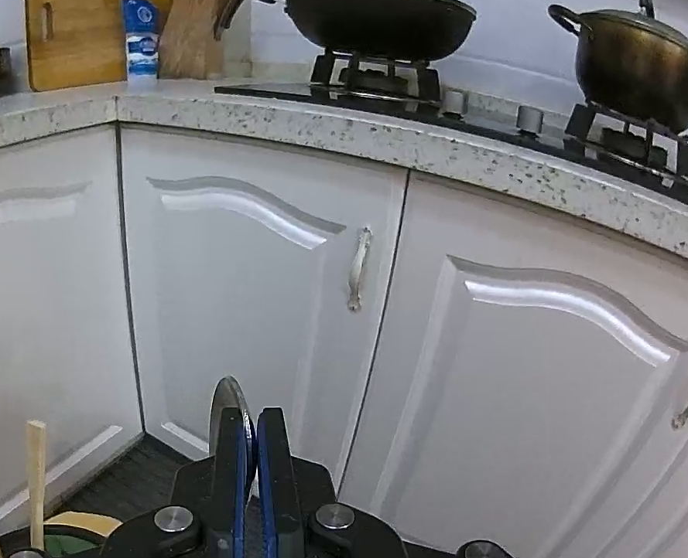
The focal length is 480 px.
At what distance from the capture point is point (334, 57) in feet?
2.586

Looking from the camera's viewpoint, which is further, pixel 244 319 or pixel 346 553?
pixel 244 319

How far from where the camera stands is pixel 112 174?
67.0cm

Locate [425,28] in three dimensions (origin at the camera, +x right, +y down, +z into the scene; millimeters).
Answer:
(139, -374, 645)

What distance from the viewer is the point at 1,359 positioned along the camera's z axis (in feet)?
1.822

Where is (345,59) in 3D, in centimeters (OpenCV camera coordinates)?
(1.8, -38.9, 79.1)

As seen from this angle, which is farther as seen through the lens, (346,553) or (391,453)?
(391,453)

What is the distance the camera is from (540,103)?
91.6 centimetres

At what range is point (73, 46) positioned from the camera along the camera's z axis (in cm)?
76.0

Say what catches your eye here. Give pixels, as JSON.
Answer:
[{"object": "metal spoon", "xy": [227, 399]}, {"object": "shorter pale stick", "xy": [35, 480]}]

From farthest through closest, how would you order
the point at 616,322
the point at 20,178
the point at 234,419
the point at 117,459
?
the point at 117,459, the point at 20,178, the point at 616,322, the point at 234,419

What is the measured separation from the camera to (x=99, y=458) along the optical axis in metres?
0.818

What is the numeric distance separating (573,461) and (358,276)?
0.373m

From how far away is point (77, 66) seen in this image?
782mm

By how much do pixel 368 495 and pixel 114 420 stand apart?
52.2 cm

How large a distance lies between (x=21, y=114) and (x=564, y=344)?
0.698 metres

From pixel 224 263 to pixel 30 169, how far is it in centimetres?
30.7

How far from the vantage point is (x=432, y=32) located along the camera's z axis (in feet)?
2.144
